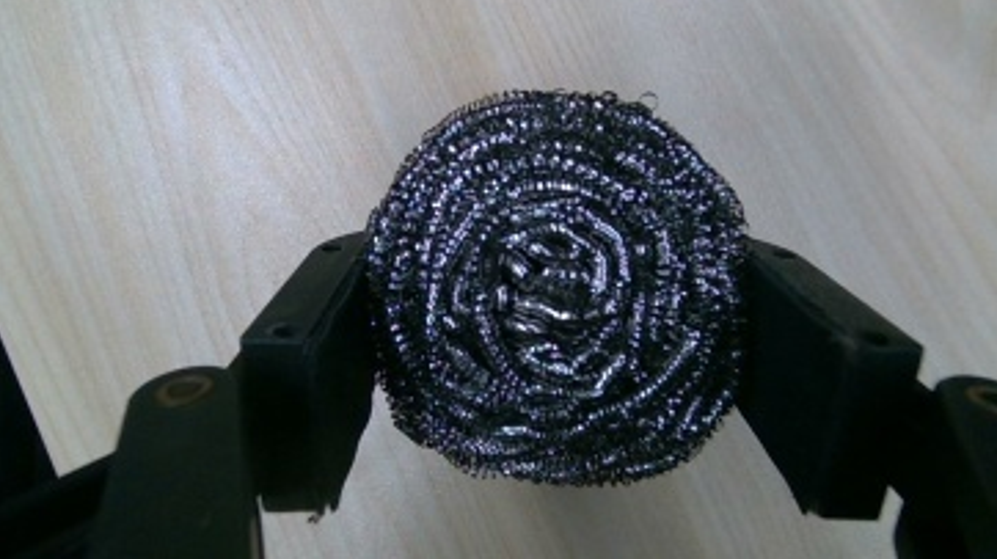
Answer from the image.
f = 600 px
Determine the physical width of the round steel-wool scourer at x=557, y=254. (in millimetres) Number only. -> 45
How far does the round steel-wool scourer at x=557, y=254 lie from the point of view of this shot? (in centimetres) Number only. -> 6.9
